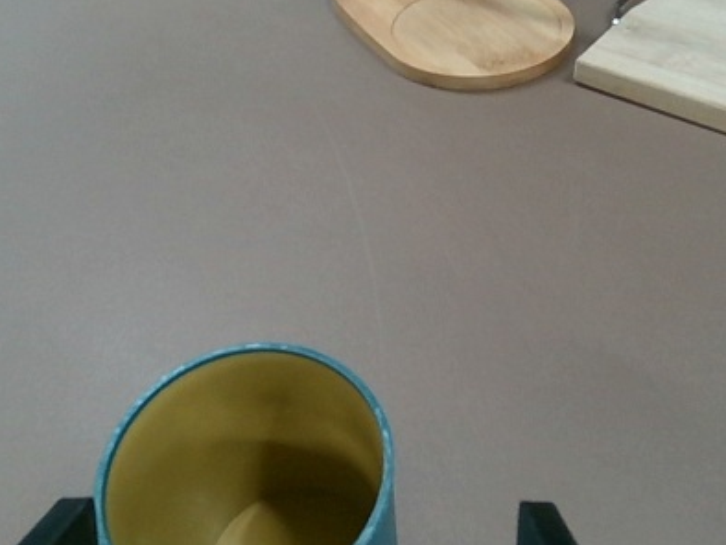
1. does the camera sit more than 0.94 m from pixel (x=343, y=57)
nope
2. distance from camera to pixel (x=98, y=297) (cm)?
37.5 cm
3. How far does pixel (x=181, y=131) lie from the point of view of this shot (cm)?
47.2 cm
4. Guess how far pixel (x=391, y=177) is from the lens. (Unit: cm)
42.1 cm
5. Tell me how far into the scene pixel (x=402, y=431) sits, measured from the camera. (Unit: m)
0.307 m
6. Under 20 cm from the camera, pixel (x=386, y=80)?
nope
